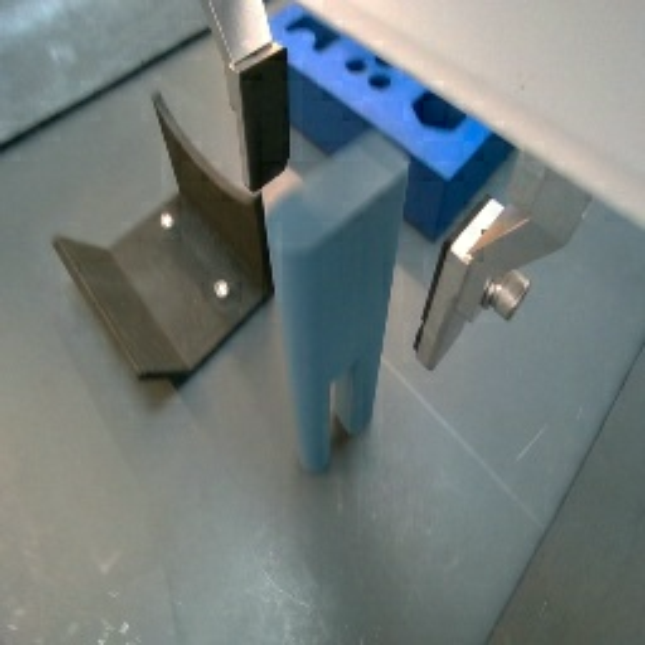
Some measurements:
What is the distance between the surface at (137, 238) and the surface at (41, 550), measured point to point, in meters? 0.178 meters
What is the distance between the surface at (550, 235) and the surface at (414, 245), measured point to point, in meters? 0.233 meters
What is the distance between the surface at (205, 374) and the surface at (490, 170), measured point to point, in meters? 0.270 meters
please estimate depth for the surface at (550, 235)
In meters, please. 0.089 meters
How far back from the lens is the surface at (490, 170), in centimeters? 34.1 centimeters
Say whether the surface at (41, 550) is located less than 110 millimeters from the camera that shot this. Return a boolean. False
